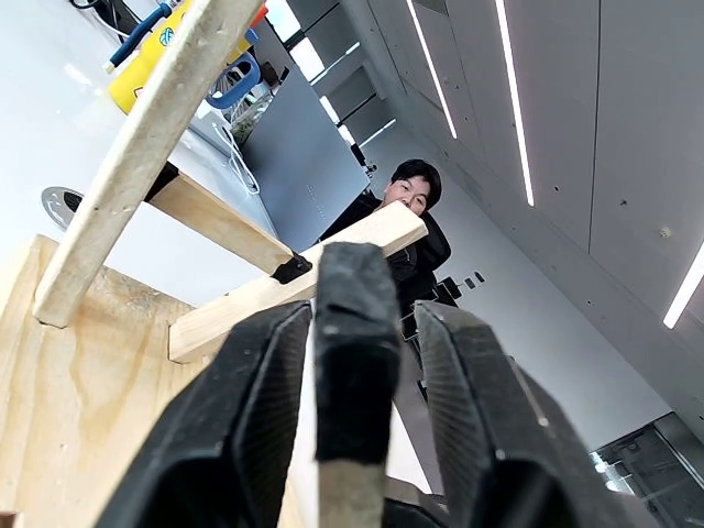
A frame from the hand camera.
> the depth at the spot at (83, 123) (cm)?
36.7 cm
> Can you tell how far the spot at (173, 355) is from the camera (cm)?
25.9 cm
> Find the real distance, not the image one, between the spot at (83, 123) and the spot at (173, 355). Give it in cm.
30.5 cm
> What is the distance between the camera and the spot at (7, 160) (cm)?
25.7 cm
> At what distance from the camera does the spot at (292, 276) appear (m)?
0.257 m
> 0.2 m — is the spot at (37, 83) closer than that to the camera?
no
